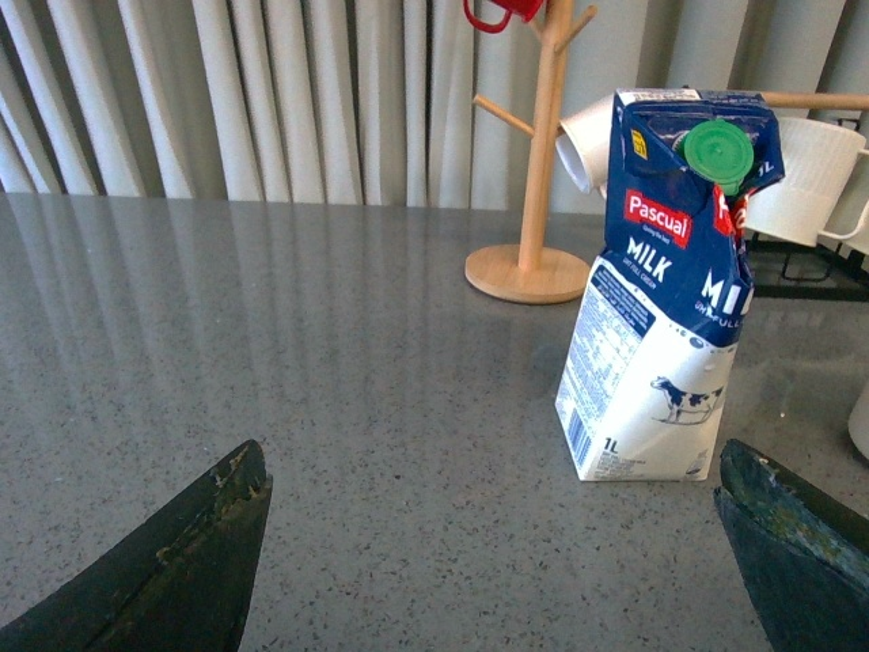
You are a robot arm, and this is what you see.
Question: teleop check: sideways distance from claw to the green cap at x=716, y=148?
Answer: 11 cm to the right

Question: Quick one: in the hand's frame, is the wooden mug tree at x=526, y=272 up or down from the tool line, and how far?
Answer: 14 cm down

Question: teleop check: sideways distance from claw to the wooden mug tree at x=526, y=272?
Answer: 8 cm to the right

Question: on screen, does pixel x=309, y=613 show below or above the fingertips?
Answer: below

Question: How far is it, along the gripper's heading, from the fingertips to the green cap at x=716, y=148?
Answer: roughly 15 cm

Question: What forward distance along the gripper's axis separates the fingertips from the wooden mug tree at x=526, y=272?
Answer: roughly 41 cm

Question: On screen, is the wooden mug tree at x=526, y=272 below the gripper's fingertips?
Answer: no

